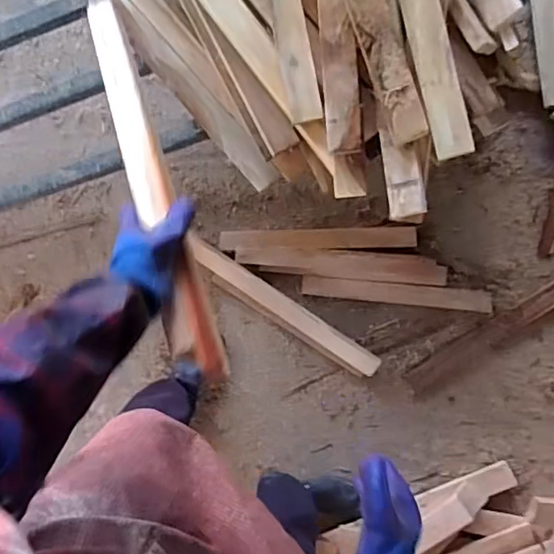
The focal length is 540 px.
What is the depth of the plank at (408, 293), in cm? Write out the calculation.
Edges: (300, 285), (491, 302)
Real size: about 41.6 cm
Size in pixels = sqrt((491 - 300)^2 + (302 - 285)^2) = 192 px
Distance from the camera = focal length * real size / size in pixels = 540 * 41.6 / 192 = 117.0 cm
